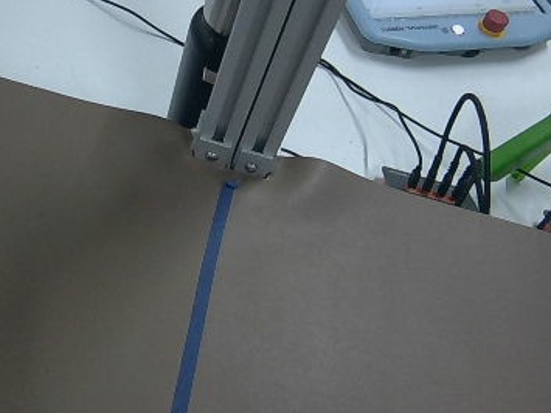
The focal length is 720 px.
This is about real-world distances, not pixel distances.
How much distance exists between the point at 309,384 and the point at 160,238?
136 millimetres

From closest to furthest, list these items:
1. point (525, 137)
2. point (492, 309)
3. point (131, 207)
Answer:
point (131, 207) < point (492, 309) < point (525, 137)

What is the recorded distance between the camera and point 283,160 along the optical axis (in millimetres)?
560

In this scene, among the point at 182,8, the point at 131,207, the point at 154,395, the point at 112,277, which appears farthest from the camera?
the point at 182,8

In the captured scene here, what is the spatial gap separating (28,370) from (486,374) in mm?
294

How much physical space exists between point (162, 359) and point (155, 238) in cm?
9.0

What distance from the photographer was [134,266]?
465mm

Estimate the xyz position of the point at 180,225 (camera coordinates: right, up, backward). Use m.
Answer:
(-0.066, -0.014, -0.496)

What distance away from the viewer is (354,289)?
50.8 centimetres

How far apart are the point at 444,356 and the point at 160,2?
54.0 centimetres

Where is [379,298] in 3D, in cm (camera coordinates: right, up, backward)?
(7.0, -6.3, -51.0)

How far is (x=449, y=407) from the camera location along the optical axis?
47.1cm

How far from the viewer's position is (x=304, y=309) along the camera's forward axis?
0.48 m

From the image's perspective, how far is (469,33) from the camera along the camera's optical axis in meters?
0.86

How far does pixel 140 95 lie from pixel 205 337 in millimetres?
374

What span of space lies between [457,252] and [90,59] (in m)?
0.43

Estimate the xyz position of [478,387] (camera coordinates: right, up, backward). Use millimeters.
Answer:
(130, -116, -487)

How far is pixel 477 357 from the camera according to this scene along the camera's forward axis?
50.3 centimetres

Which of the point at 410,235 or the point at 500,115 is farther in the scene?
the point at 500,115

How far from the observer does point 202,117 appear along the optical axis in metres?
0.49

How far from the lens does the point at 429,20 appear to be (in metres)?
0.86

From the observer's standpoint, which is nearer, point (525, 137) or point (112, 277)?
point (112, 277)

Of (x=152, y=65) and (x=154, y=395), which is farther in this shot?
(x=152, y=65)
